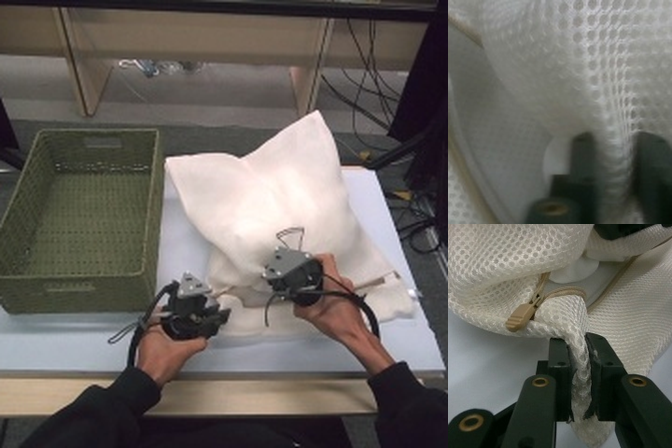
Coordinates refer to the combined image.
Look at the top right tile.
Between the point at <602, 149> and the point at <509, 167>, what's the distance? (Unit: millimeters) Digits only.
61

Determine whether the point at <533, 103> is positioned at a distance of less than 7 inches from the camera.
Yes.

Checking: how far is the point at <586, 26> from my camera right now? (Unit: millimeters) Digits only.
92

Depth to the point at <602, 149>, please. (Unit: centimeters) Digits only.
9.7

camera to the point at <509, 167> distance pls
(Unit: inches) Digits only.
5.7

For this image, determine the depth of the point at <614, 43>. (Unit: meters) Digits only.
0.096

